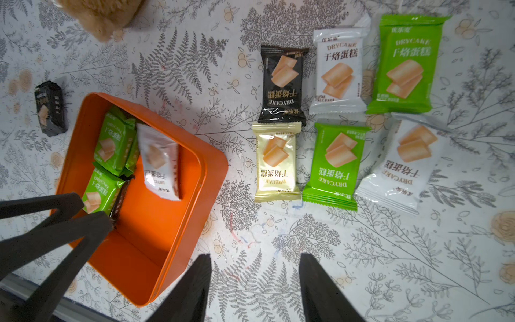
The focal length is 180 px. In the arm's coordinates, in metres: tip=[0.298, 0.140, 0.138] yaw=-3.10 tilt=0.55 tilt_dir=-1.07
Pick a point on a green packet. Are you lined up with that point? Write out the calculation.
Green packet: at (340, 140)
Going straight down, the gripper lands at: (283, 209)
Error right in the picture ≈ 0.060 m
Error up in the picture ≈ 0.073 m
Picture right, in the arm's axes = (cos(yaw), sin(yaw)) = (cos(-3.10), sin(-3.10)) = (-0.999, -0.042)
Picture up, in the arm's axes = (-sin(yaw), cos(yaw)) = (0.042, -0.999)
Move = error right · picture right + error up · picture up = 0.060 · (-0.999, -0.042) + 0.073 · (0.042, -0.999) = (-0.057, -0.075) m
Target = tip + move = (0.298, 0.140) + (-0.057, -0.075) = (0.241, 0.065) m
Distance to move = √((-0.057)² + (-0.075)²) = 0.094 m
Lined up (within 0.02 m)? 0.094 ≥ 0.02, so no
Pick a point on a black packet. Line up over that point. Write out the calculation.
Black packet: at (281, 110)
Going straight down, the gripper lands at: (283, 209)
Error right in the picture ≈ 0.000 m
Error up in the picture ≈ 0.105 m
Picture right, in the arm's axes = (cos(yaw), sin(yaw)) = (cos(-3.10), sin(-3.10)) = (-0.999, -0.042)
Picture up, in the arm's axes = (-sin(yaw), cos(yaw)) = (0.042, -0.999)
Move = error right · picture right + error up · picture up = 0.000 · (-0.999, -0.042) + 0.105 · (0.042, -0.999) = (0.004, -0.105) m
Target = tip + move = (0.298, 0.140) + (0.004, -0.105) = (0.302, 0.035) m
Distance to move = √(0.004² + (-0.105)²) = 0.105 m
Lined up already (within 0.02 m)? 0.105 ≥ 0.02, so no
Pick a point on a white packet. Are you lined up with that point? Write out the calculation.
White packet: at (158, 146)
Going straight down, the gripper lands at: (283, 209)
Error right in the picture ≈ -0.157 m
Error up in the picture ≈ 0.071 m
Picture right, in the arm's axes = (cos(yaw), sin(yaw)) = (cos(-3.10), sin(-3.10)) = (-0.999, -0.042)
Picture up, in the arm's axes = (-sin(yaw), cos(yaw)) = (0.042, -0.999)
Move = error right · picture right + error up · picture up = -0.157 · (-0.999, -0.042) + 0.071 · (0.042, -0.999) = (0.160, -0.064) m
Target = tip + move = (0.298, 0.140) + (0.160, -0.064) = (0.458, 0.076) m
Distance to move = √(0.160² + (-0.064)²) = 0.172 m
Lined up (within 0.02 m)? 0.172 ≥ 0.02, so no
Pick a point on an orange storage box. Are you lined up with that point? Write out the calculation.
Orange storage box: at (142, 256)
Going straight down, the gripper lands at: (283, 209)
Error right in the picture ≈ -0.205 m
Error up in the picture ≈ -0.076 m
Picture right, in the arm's axes = (cos(yaw), sin(yaw)) = (cos(-3.10), sin(-3.10)) = (-0.999, -0.042)
Picture up, in the arm's axes = (-sin(yaw), cos(yaw)) = (0.042, -0.999)
Move = error right · picture right + error up · picture up = -0.205 · (-0.999, -0.042) + (-0.076) · (0.042, -0.999) = (0.202, 0.085) m
Target = tip + move = (0.298, 0.140) + (0.202, 0.085) = (0.500, 0.225) m
Distance to move = √(0.202² + 0.085²) = 0.219 m
Lined up (within 0.02 m)? 0.219 ≥ 0.02, so no
